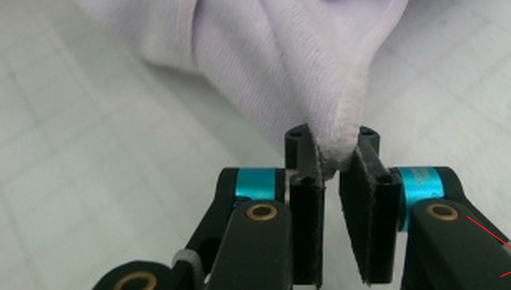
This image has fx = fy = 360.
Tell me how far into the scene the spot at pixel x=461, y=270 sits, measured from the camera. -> 5.1 centimeters.
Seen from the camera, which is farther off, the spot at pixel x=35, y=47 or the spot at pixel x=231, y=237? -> The spot at pixel x=35, y=47.
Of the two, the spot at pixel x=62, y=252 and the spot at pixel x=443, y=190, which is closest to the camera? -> The spot at pixel x=443, y=190.
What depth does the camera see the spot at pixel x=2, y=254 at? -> 14.1 centimeters.
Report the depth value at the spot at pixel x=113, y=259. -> 13.3 centimeters.
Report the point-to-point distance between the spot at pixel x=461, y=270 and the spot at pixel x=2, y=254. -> 15.4 centimeters.
